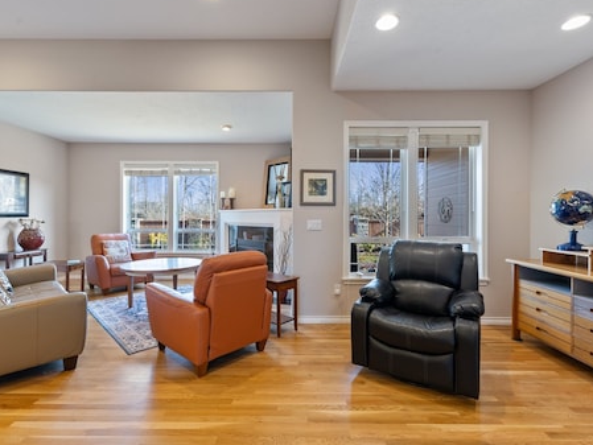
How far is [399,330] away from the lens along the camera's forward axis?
2.32m

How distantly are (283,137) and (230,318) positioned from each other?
374 cm

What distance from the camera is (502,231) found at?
366 cm

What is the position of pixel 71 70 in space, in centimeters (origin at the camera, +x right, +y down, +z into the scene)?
(-242, -164, 350)

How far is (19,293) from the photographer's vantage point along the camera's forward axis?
3.12m

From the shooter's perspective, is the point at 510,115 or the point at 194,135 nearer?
the point at 510,115

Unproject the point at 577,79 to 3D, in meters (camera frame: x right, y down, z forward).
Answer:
(2.64, -1.34, 3.08)

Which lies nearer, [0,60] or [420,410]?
[420,410]

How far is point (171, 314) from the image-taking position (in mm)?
2628

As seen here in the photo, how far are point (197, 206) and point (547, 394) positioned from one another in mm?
5543

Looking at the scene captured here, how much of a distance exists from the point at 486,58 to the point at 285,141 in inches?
139

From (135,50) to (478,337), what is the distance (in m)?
4.14

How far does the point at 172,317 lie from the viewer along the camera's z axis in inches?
103

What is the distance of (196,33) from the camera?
3.39 metres

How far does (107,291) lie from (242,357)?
127 inches

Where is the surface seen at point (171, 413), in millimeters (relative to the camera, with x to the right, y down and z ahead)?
(-780, 1187, 2032)

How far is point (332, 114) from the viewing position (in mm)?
3589

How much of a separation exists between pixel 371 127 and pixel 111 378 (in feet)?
11.1

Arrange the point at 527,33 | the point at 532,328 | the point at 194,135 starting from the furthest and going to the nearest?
the point at 194,135 > the point at 532,328 > the point at 527,33

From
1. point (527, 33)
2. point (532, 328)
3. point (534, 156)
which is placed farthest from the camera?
point (534, 156)

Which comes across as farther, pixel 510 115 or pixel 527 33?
pixel 510 115

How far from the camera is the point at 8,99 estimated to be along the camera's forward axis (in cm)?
381

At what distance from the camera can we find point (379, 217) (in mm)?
3743
